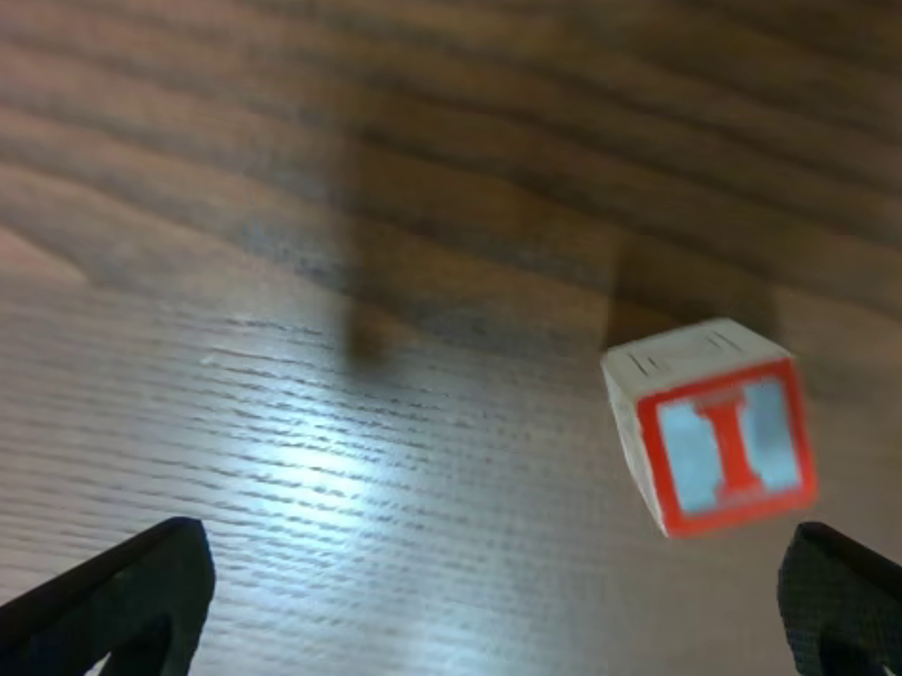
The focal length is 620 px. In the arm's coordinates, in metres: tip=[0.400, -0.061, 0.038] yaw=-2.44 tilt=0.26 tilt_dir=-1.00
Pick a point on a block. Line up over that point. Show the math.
Block: pixel (703, 384)
Going straight down, the gripper lands at: (479, 440)
Gap right in the picture: about 0.039 m
Gap up in the picture: about 0.022 m
Picture right, in the arm's axes = (cos(yaw), sin(yaw)) = (cos(-2.44), sin(-2.44)) = (-0.764, -0.645)
Picture up, in the arm's axes = (-sin(yaw), cos(yaw)) = (0.645, -0.764)
Move = gap right * picture right + gap up * picture up = 0.039 * (-0.764, -0.645) + 0.022 * (0.645, -0.764) = (-0.016, -0.042) m
Target = tip + move = (0.400, -0.061) + (-0.016, -0.042) = (0.384, -0.103) m
Distance to move = sqrt((-0.016)^2 + (-0.042)^2) = 0.045 m
Already lined up (within 0.02 m)? 0.045 >= 0.02, so no
